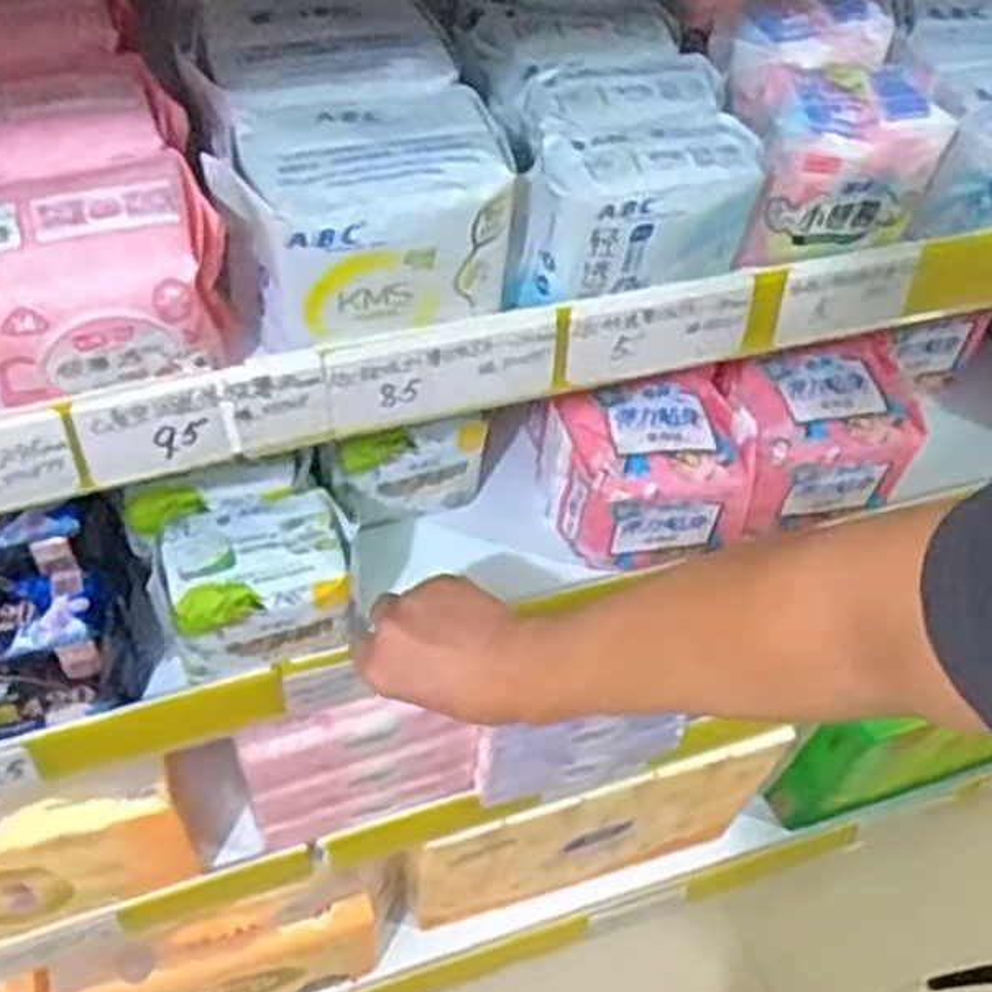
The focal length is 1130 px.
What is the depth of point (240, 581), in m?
0.592
